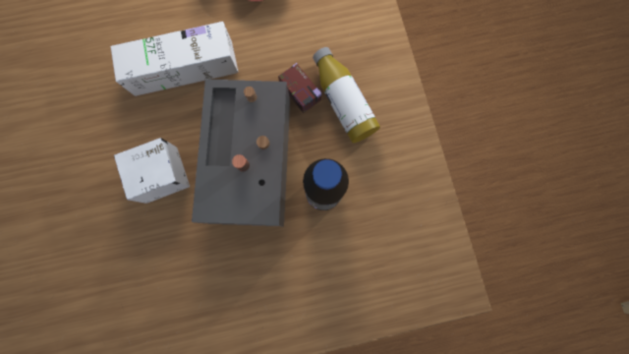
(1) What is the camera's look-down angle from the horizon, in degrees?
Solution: 80°
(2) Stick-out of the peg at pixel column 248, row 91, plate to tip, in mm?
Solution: 20 millimeters
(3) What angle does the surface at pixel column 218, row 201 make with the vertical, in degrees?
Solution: 90°
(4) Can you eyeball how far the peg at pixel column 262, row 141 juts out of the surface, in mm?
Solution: 10 millimeters
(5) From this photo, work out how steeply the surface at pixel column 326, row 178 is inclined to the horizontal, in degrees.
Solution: 0°
